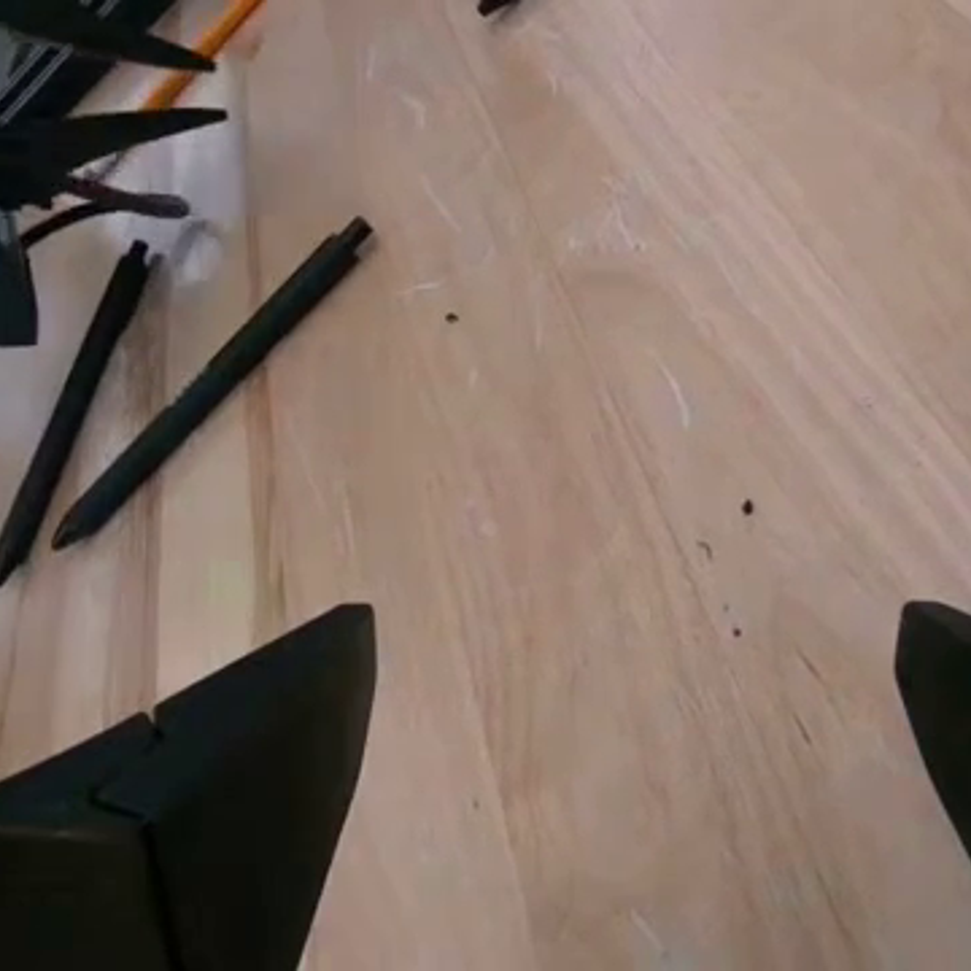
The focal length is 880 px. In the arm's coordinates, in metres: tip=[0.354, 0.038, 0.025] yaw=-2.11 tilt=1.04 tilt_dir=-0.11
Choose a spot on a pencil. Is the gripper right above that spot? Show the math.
Pencil: pixel (327, 265)
Where the gripper would land: (751, 708)
Gap right in the picture: about -0.107 m
Gap up in the picture: about 0.146 m
Picture right, in the arm's axes = (cos(yaw), sin(yaw)) = (cos(-2.11), sin(-2.11)) = (-0.513, -0.858)
Picture up, in the arm's axes = (-sin(yaw), cos(yaw)) = (0.858, -0.513)
Move = gap right * picture right + gap up * picture up = -0.107 * (-0.513, -0.858) + 0.146 * (0.858, -0.513) = (0.180, 0.017) m
New position = tip + move = (0.354, 0.038) + (0.180, 0.017) = (0.534, 0.055) m
Length of the move = sqrt(0.180^2 + 0.017^2) = 0.181 m
Lined up (within 0.02 m)? 0.181 >= 0.02, so no
